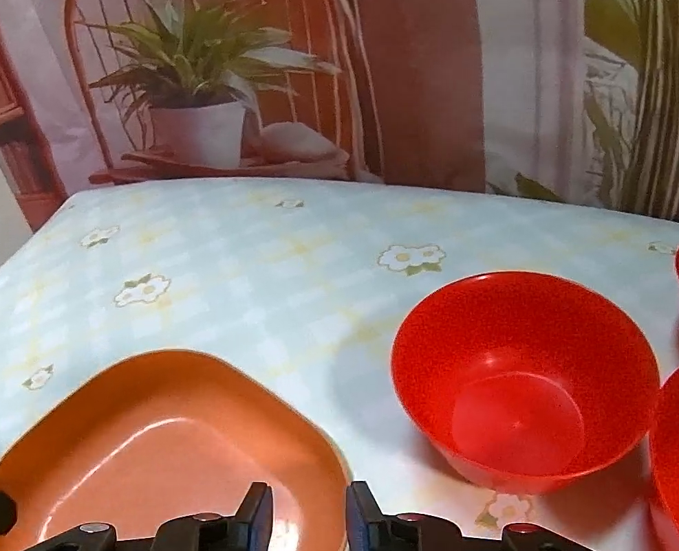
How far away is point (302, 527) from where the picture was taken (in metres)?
0.173

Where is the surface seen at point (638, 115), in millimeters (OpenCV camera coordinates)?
(264, -154, 390)

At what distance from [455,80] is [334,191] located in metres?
0.159

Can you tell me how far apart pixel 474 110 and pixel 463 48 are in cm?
6.4

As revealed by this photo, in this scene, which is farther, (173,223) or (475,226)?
(173,223)

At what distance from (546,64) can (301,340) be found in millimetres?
328

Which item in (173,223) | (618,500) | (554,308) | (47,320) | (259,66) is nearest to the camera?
(618,500)

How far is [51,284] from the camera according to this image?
1.375 feet

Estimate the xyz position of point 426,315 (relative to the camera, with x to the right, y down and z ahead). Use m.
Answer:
(0.041, 0.018, 0.240)

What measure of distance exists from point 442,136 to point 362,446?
35.6cm

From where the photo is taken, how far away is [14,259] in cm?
48.9

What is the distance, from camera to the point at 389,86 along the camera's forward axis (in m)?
0.491

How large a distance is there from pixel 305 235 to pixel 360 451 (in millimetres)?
207

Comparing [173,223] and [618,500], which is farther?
[173,223]

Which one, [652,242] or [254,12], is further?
[254,12]

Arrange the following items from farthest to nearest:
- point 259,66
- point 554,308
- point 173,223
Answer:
1. point 259,66
2. point 173,223
3. point 554,308

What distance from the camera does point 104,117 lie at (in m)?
0.654

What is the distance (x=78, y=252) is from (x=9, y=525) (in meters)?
0.347

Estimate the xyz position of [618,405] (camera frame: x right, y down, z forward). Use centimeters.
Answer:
(12.5, 5.2, 20.1)

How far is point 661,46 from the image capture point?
343 millimetres

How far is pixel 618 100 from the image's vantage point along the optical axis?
1.284 ft

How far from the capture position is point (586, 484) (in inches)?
7.96

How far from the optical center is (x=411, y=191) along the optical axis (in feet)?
1.482
